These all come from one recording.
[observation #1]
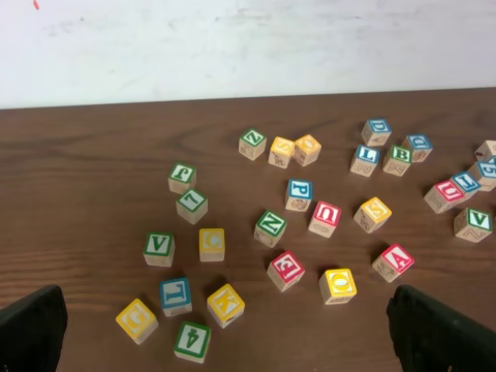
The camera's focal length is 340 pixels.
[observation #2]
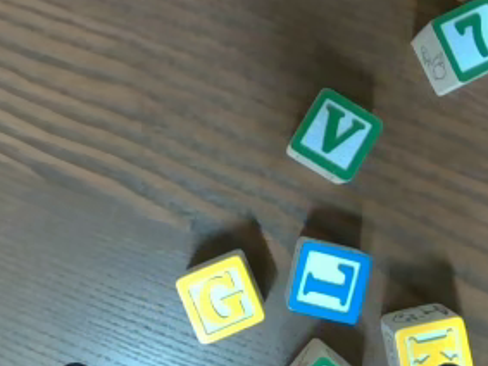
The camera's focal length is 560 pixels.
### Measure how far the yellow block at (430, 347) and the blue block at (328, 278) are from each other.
5.2 cm.

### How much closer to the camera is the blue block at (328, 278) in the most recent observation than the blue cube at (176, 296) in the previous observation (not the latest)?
11.9 cm.

